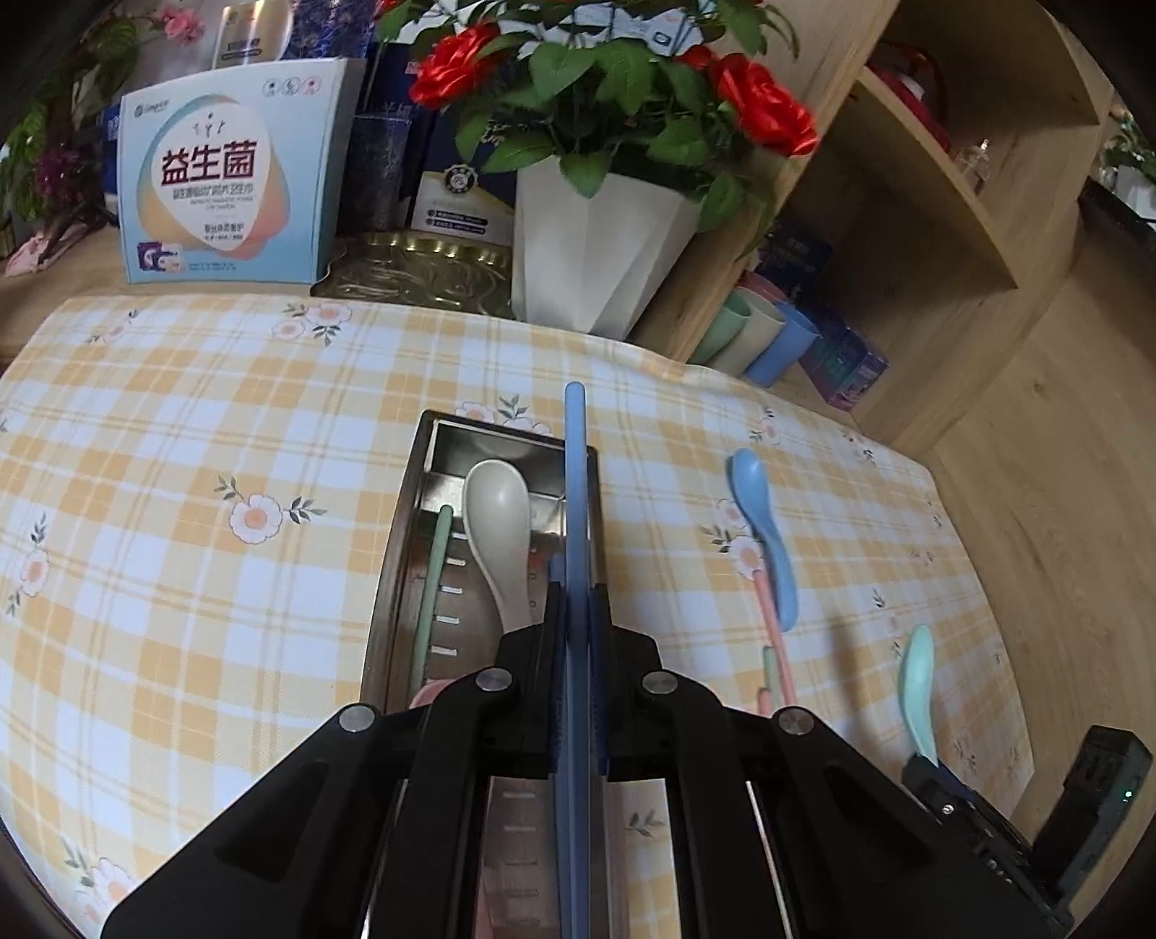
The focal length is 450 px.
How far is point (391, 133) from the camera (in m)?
0.35
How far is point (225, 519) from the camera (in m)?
0.18
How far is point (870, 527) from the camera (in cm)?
39.1
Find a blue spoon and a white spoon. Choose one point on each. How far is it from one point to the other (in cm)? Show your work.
Blue spoon: at (744, 467), depth: about 33.0 cm
White spoon: at (495, 497), depth: about 22.8 cm
Offset in the image plane: about 17.4 cm
Depth offset = 33.0 - 22.8 = 10.2 cm
Straight-line distance = sqrt(offset in the image plane^2 + depth offset^2) = sqrt(17.4^2 + 10.2^2) = 20.2 cm
